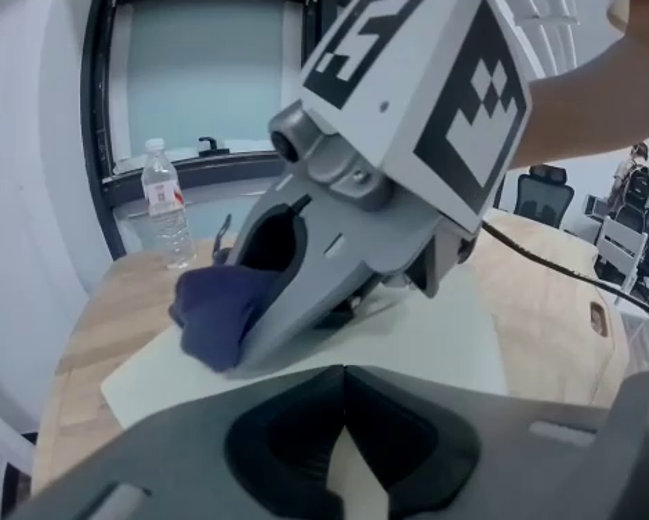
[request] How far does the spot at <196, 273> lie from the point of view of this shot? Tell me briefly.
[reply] Roughly 11.7 cm from the viewpoint.
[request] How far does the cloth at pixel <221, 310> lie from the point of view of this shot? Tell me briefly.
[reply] Roughly 11.1 cm from the viewpoint.
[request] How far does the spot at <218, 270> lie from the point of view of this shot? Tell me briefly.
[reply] Roughly 12.1 cm from the viewpoint.
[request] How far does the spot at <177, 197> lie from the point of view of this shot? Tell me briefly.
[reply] Roughly 31.5 cm from the viewpoint.
